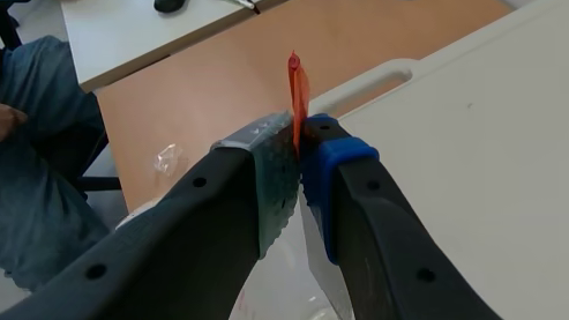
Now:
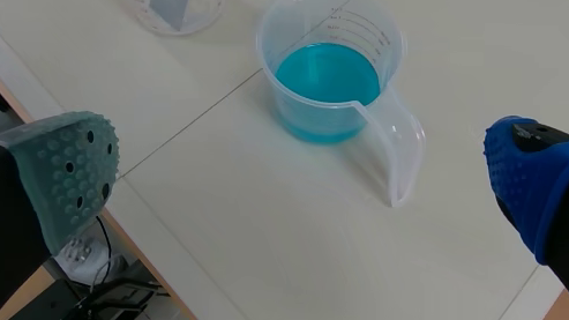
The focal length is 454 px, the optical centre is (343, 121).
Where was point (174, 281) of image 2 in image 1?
out of view
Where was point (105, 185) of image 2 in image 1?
on the gripper
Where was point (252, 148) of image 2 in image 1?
out of view
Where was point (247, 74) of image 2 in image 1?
out of view
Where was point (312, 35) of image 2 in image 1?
out of view
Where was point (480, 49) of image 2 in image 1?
out of view
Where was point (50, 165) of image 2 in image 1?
on the gripper
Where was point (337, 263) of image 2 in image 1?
out of view
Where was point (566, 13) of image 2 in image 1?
out of view
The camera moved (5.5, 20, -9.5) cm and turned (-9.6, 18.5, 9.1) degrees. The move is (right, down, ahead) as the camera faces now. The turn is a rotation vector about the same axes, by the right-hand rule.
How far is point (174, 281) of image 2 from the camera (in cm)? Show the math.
Same point in image 1: out of view, so can't triangulate
Depth: about 29.9 cm
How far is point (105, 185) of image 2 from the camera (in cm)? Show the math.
Same point in image 1: it moves with the camera, so can't triangulate
Depth: about 10.7 cm
